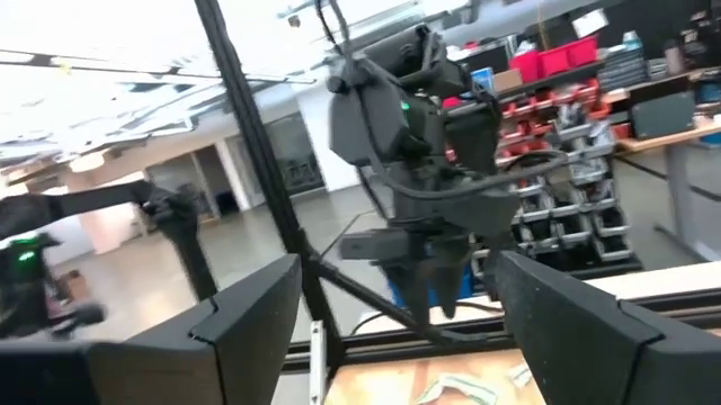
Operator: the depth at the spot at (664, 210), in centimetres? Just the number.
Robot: 264.9
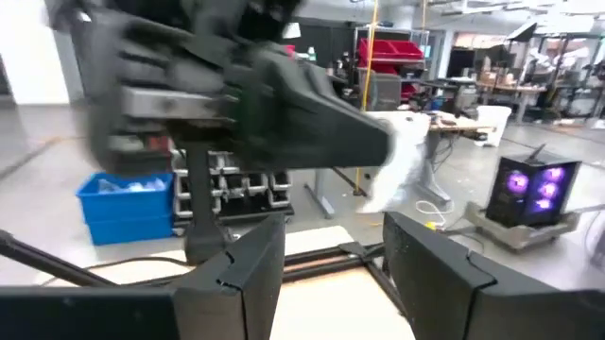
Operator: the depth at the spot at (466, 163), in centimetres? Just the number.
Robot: 398.2
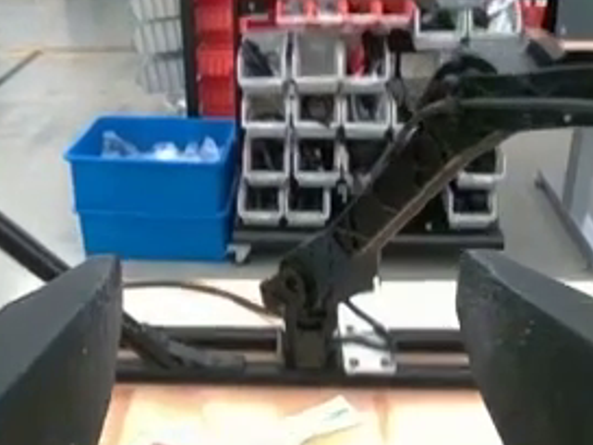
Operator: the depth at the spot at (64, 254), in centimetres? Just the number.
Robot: 241.8
